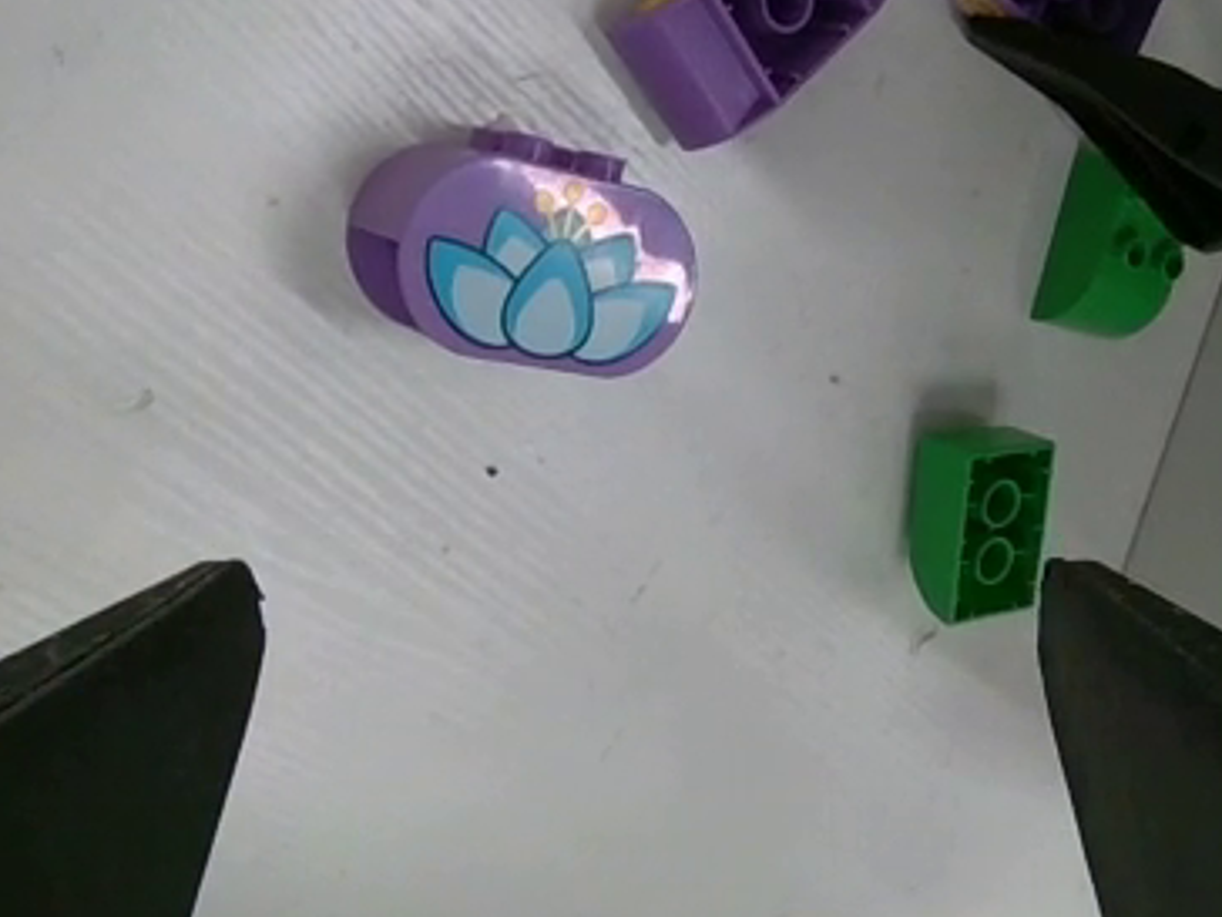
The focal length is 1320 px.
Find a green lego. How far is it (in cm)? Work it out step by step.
Pixel: (975, 518)
Opposite edges: (965, 618), (987, 427)
Apparent size = sqrt((987 - 965)^2 + (618 - 427)^2) = 192 px
Physical size: about 5.1 cm
Depth = focal length * physical size / apparent size = 1320 * 5.1 / 192 = 35.1 cm
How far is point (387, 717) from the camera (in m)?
0.290
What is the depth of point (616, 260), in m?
0.255
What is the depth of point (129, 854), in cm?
11.8
